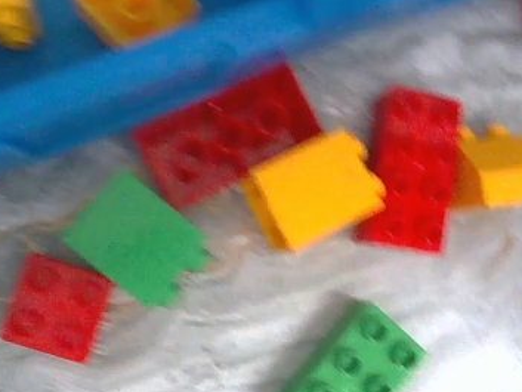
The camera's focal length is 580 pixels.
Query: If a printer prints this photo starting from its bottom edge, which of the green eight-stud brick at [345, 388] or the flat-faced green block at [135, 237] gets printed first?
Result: the green eight-stud brick
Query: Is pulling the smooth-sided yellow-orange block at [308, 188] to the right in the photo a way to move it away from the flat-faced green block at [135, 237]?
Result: yes
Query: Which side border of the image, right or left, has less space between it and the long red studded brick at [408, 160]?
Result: right
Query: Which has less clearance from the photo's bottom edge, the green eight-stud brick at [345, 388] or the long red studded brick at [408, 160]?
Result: the green eight-stud brick
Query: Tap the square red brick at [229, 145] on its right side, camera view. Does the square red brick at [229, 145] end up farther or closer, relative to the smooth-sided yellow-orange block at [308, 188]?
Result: farther
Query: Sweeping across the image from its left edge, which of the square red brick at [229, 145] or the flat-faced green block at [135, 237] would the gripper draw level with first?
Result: the flat-faced green block
